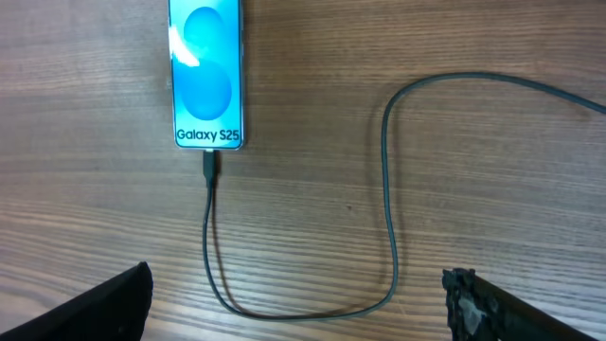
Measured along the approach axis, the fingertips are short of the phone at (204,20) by 219 millimetres.
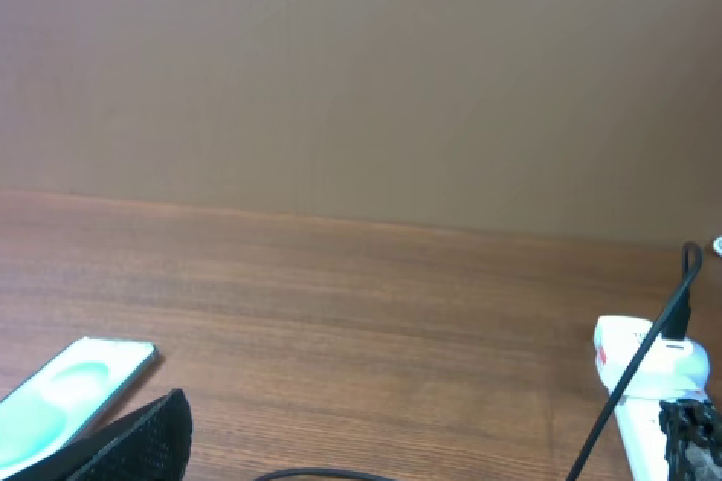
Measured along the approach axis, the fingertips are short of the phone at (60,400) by 183 millimetres.
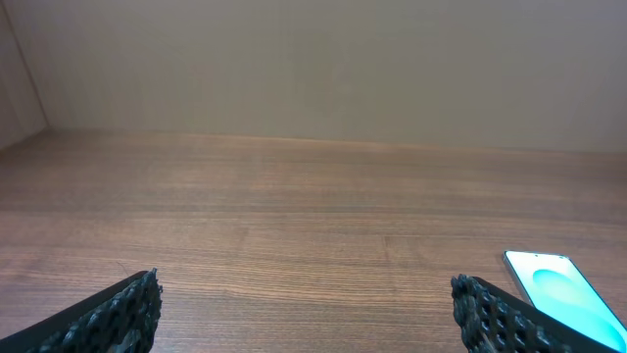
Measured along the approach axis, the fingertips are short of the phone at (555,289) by 161 millimetres.
